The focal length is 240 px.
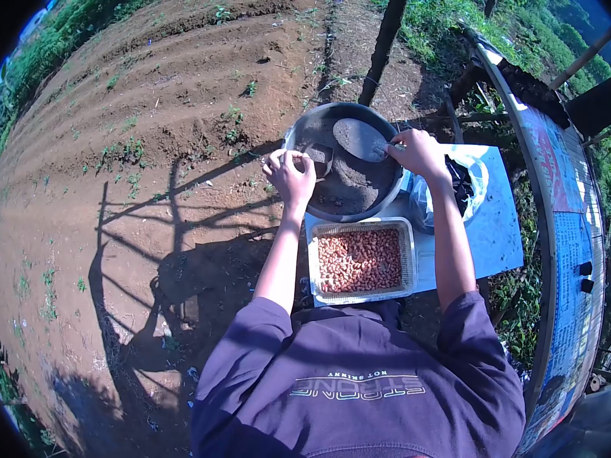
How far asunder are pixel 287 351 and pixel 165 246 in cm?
118.7

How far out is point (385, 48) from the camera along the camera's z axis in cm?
79.6

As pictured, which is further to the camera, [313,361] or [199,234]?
[199,234]

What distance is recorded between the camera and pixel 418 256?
61.2 cm

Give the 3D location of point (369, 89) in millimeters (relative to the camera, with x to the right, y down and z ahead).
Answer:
(342, -780, 1106)

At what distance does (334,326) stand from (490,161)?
31.96 inches

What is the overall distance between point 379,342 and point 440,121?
151.1 cm

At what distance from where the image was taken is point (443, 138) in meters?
1.357

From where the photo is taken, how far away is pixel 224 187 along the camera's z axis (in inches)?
55.85

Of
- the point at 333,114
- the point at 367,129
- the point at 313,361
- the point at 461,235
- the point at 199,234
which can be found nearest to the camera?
the point at 313,361

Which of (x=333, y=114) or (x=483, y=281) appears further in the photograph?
(x=483, y=281)

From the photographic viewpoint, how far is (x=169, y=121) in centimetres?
135.2

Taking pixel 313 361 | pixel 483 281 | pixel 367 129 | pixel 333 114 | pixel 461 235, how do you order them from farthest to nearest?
pixel 483 281 > pixel 333 114 > pixel 367 129 > pixel 461 235 > pixel 313 361

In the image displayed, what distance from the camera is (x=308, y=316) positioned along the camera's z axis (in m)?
0.555

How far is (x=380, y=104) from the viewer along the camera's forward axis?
1.403 metres

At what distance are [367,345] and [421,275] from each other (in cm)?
37.2

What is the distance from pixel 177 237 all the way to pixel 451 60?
2498 mm

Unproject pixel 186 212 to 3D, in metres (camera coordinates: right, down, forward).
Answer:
(-0.734, -0.104, 1.316)

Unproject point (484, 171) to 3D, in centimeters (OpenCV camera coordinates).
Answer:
(48.6, -16.2, 49.1)

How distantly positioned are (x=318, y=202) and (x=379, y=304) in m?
0.316

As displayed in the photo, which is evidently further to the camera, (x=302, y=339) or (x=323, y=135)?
(x=323, y=135)

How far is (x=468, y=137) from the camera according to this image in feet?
4.250

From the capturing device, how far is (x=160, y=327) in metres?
1.161
